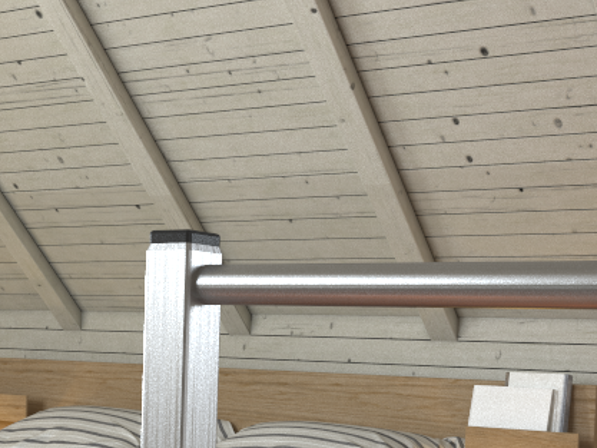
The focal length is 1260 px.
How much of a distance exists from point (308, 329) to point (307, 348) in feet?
0.15

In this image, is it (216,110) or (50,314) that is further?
(50,314)

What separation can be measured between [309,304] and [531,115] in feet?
6.08

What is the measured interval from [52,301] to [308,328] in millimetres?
823

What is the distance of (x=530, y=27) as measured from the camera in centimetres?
235

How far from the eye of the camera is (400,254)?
2.83 meters

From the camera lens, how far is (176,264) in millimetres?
729

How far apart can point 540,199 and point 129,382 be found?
4.27ft

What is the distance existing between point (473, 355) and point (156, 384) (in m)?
2.25

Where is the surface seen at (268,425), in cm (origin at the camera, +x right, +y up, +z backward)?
(-7, -46, -285)

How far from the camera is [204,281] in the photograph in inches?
28.5

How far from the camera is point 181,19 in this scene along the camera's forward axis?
271cm

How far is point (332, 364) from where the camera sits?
313 centimetres

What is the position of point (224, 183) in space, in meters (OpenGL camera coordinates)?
(-0.17, 0.09, -2.99)

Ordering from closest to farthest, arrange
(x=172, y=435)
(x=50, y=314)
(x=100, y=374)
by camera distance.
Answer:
(x=172, y=435) < (x=100, y=374) < (x=50, y=314)

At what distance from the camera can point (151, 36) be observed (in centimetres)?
278

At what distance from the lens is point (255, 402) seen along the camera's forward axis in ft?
10.2

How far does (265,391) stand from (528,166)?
932 mm

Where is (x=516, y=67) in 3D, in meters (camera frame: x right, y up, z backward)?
(0.41, 0.29, -2.42)

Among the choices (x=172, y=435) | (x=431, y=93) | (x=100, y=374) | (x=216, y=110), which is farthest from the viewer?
(x=100, y=374)

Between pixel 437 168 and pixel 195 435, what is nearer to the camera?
pixel 195 435

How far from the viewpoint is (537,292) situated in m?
0.61

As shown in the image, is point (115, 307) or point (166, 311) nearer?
point (166, 311)
